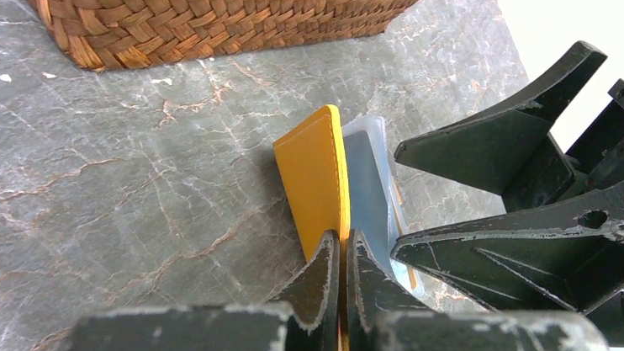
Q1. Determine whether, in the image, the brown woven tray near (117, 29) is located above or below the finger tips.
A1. above

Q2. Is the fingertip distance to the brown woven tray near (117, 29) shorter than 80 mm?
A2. no

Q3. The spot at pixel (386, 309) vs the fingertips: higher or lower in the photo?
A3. lower

